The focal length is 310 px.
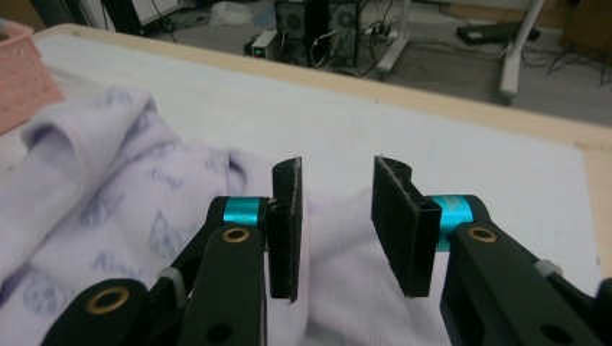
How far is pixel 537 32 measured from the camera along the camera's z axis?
183.5 cm

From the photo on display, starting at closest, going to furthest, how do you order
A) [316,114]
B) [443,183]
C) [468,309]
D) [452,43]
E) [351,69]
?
[468,309] → [443,183] → [316,114] → [351,69] → [452,43]

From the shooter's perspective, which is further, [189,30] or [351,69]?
[189,30]

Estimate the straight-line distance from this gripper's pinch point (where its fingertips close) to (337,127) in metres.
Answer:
0.22

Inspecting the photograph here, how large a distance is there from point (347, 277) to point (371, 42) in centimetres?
189.0

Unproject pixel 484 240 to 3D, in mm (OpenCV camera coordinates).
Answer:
(38, 14, 66)

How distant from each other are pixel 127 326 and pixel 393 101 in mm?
365

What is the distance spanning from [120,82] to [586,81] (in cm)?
195.4

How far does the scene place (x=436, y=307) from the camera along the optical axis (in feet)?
0.57

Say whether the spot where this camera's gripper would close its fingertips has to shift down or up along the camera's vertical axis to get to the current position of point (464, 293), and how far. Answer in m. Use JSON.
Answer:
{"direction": "down", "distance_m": 0.019}

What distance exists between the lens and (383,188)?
0.09m

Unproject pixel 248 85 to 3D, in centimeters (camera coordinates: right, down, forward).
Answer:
(-7.1, -11.0, 39.6)

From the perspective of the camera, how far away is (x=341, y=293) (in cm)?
18.1

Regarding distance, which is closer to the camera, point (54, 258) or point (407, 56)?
point (54, 258)

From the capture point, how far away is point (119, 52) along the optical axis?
19.16 inches

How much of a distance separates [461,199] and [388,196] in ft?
0.06

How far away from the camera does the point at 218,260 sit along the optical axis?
0.06 m

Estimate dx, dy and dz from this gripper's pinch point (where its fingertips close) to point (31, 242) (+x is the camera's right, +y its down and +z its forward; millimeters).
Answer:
(-152, 30, 50)

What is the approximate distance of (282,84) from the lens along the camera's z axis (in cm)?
39.4

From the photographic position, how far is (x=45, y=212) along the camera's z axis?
0.553 ft

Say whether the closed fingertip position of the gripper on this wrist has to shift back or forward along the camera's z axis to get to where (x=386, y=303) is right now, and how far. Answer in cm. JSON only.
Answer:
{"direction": "forward", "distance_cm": 6.5}

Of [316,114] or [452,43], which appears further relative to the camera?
[452,43]

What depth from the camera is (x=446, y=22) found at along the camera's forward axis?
2.11 m

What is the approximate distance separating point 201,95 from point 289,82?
11.0 cm

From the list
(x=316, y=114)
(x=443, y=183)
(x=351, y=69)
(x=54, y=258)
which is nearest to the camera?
(x=54, y=258)

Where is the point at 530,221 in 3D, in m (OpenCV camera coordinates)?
(0.171, 0.037, 0.237)

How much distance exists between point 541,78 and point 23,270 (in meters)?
1.97
